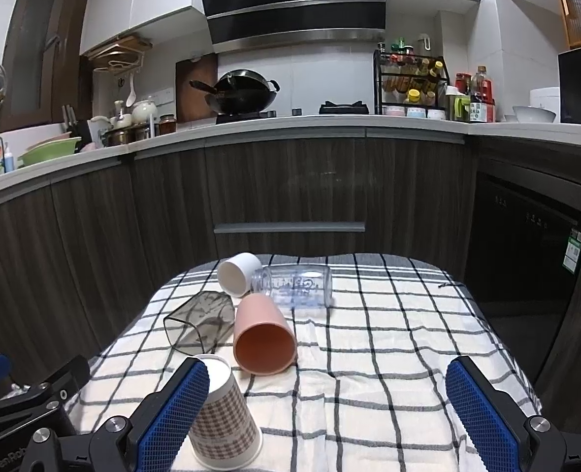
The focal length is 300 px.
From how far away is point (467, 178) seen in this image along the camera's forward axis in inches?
38.23

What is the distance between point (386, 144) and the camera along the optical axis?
100.1cm

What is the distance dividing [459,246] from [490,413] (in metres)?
1.161

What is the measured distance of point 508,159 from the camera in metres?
0.686

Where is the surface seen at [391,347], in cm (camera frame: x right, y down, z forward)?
(13.4, 14.8, 37.1)

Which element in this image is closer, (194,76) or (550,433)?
(550,433)

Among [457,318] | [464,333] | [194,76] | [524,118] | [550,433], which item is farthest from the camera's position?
[194,76]

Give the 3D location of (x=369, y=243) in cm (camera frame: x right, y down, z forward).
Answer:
(30.0, 2.5, 112.9)

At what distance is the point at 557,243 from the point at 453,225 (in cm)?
57.8

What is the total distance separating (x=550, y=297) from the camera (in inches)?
18.91

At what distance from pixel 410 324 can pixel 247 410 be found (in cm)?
28.3

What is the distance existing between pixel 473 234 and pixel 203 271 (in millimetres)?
930

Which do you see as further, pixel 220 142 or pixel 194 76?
pixel 194 76

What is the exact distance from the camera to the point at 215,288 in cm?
57.6

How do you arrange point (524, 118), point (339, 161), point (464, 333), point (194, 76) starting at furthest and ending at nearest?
point (194, 76) → point (339, 161) → point (524, 118) → point (464, 333)

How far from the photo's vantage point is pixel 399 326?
1.350 feet

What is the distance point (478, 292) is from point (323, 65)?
1335 mm

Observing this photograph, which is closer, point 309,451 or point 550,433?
point 550,433

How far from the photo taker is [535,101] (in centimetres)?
77.9

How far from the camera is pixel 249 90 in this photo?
1.209m

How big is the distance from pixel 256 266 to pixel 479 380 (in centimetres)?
48.9

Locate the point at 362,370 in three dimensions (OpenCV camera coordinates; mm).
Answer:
(85, 163, 335)

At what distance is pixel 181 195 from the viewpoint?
1.199 metres
